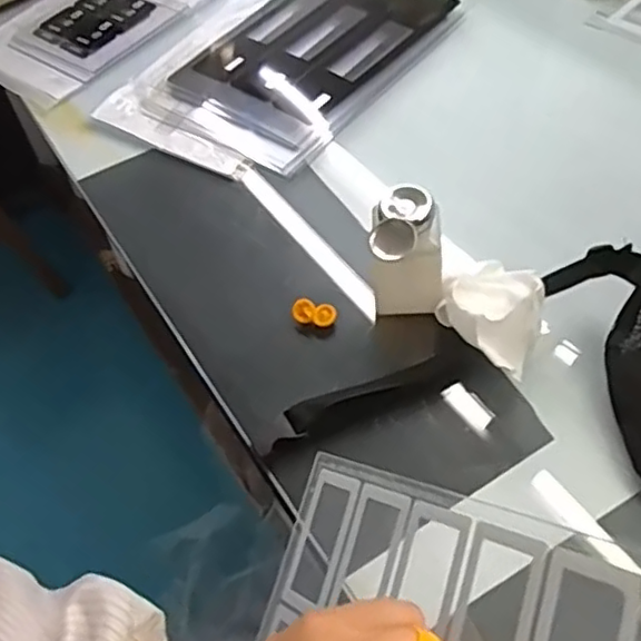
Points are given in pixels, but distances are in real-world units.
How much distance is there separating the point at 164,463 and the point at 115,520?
22.2 cm

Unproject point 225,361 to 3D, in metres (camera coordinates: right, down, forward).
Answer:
(-0.080, 0.034, 0.576)

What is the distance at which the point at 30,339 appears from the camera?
71.20 inches

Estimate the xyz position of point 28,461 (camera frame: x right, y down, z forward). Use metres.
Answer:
(-0.832, 0.400, 1.945)

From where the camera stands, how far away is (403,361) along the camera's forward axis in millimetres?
572

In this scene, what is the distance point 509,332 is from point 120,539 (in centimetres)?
178.2

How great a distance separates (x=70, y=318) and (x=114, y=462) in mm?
462

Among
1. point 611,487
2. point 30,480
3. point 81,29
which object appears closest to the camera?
point 611,487

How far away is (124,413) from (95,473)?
0.201m

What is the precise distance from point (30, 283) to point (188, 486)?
0.746m

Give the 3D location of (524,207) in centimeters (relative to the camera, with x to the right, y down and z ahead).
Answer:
(25.6, -14.2, 87.3)

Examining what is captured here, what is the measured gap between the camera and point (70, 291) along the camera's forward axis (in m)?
1.772

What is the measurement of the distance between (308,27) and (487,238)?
34.4 centimetres

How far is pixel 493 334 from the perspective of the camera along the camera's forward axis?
513mm

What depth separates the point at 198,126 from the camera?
30.11 inches

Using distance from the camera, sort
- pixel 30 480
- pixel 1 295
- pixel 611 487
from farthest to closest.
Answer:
pixel 30 480 > pixel 1 295 > pixel 611 487

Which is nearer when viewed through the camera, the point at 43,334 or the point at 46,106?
the point at 46,106

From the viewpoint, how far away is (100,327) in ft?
6.085

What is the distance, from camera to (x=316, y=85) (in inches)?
30.57

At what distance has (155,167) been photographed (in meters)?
0.727

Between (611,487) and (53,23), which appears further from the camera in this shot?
(53,23)

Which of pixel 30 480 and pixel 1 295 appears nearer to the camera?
pixel 1 295

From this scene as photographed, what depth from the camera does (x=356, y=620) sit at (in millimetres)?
312
